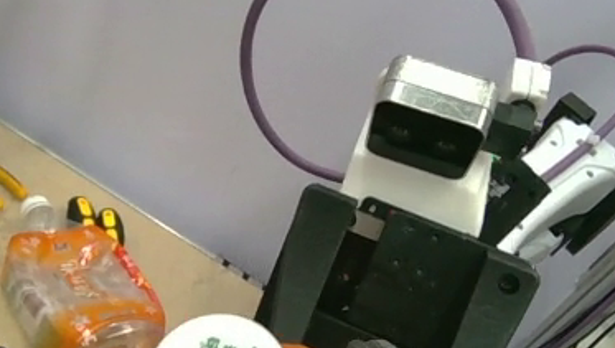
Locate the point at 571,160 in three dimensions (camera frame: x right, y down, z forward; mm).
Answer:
(181, -8, 518)

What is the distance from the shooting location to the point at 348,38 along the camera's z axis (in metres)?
0.785

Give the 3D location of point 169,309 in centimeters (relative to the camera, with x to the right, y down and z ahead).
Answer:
(-14.8, 14.3, 73.2)

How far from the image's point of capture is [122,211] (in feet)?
2.699

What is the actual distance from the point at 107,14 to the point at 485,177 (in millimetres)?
630

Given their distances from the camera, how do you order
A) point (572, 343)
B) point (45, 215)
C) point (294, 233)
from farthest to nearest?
point (572, 343) → point (45, 215) → point (294, 233)

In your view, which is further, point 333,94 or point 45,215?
point 333,94

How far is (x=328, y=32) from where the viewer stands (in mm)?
785

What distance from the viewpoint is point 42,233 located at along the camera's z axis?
64.0 cm

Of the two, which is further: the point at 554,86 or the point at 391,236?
the point at 554,86

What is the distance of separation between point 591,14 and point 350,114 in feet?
0.844

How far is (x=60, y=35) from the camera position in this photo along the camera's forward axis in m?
0.832

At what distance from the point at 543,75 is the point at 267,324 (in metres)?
0.142

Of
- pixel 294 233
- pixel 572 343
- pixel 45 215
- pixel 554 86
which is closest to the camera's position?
pixel 294 233

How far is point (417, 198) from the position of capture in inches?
11.25

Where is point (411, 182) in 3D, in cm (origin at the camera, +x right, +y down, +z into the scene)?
(4.0, 0.4, 28.7)

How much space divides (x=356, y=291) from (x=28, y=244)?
1.433ft

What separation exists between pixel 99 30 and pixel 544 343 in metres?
0.644

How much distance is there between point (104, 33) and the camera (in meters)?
0.823

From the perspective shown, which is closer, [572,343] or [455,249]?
[455,249]

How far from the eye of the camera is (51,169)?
80.6cm

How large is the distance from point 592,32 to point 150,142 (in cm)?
49.9

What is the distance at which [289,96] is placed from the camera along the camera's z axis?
32.29 inches
